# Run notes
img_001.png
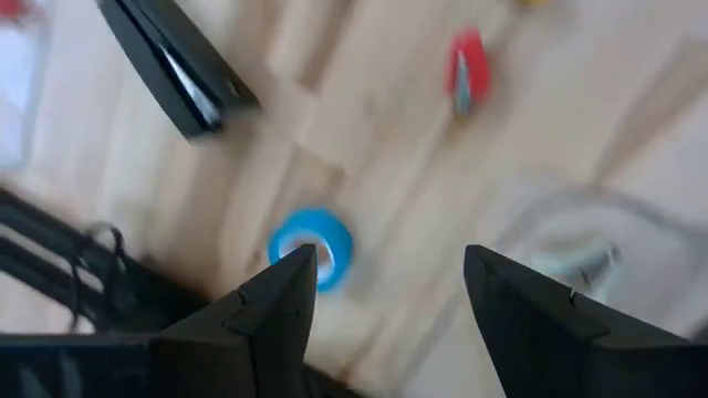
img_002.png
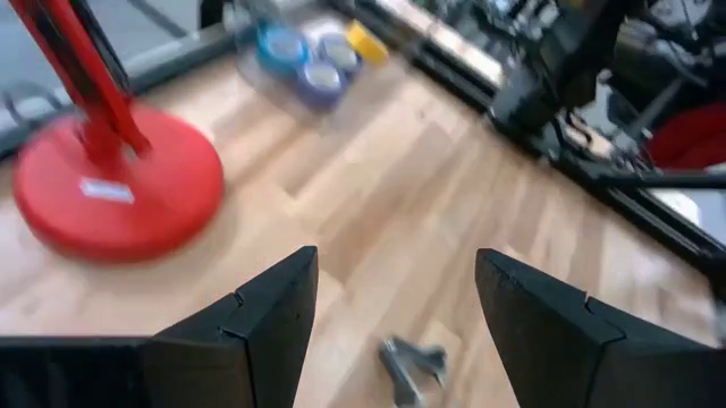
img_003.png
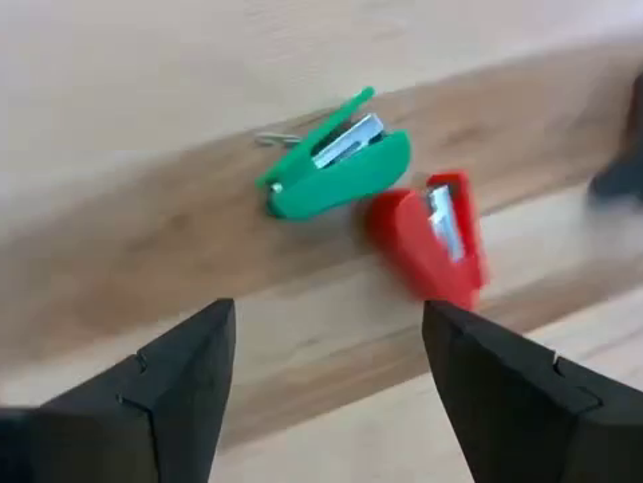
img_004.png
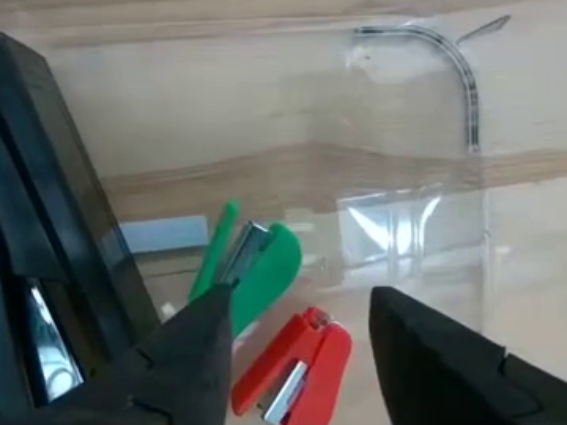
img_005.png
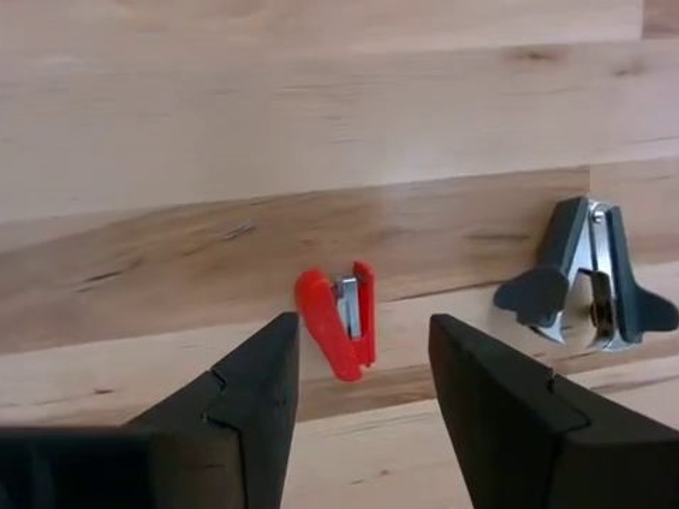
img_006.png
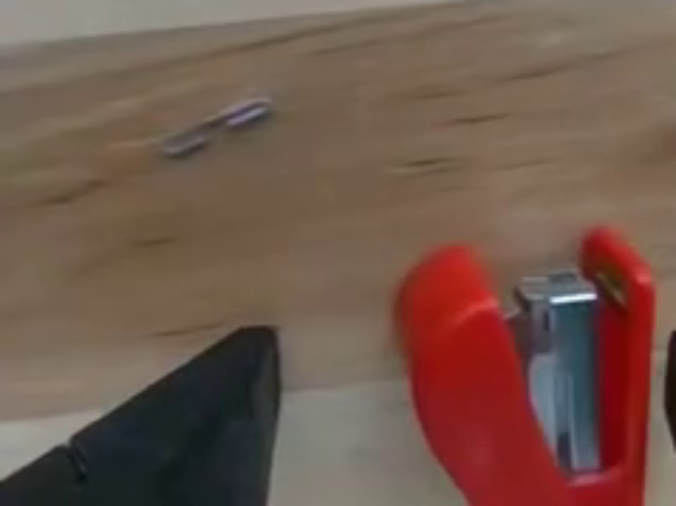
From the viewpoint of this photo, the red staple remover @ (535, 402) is 9.4 cm away.
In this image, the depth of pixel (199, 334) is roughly 10.4 cm.
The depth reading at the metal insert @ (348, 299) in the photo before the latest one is 16.1 cm.
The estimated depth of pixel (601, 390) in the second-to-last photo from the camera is 20.5 cm.
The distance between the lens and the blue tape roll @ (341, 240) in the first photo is 27.0 cm.
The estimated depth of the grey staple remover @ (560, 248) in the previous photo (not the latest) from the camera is 16.7 cm.
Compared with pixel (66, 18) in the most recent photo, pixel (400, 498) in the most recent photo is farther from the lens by 2.3 cm.
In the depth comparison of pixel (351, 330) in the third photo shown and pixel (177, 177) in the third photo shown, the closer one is pixel (177, 177) in the third photo shown.
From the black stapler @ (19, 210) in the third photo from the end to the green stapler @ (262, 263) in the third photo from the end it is 6.3 cm.
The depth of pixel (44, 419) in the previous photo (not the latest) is 15.7 cm.
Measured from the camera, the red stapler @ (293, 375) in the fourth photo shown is 14.9 cm away.
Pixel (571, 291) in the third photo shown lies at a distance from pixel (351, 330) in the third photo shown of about 8.2 cm.
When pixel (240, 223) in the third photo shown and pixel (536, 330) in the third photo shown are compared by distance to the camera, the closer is pixel (240, 223) in the third photo shown.
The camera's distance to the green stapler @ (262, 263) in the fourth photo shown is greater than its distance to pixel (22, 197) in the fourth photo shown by 2.7 cm.
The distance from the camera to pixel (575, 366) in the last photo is 9.4 cm.
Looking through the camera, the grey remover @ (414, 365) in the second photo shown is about 30.8 cm away.
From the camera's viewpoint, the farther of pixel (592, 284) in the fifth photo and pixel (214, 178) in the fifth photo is pixel (592, 284) in the fifth photo.
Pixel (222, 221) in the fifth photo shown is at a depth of 15.5 cm.
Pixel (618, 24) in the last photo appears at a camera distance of 9.1 cm.
